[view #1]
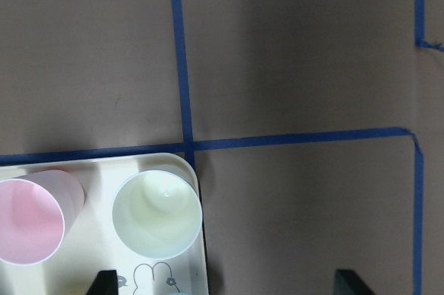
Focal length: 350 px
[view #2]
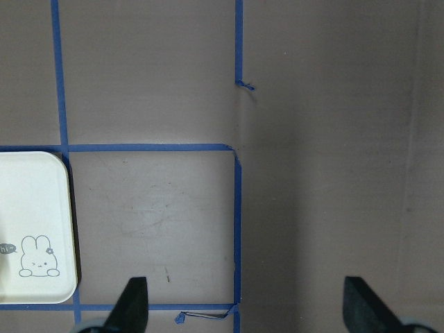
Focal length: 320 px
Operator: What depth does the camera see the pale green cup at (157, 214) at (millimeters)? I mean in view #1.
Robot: About 378 mm.
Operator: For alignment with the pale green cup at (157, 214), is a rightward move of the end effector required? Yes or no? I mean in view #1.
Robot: No.
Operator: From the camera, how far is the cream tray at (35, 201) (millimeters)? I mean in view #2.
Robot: About 457 mm.
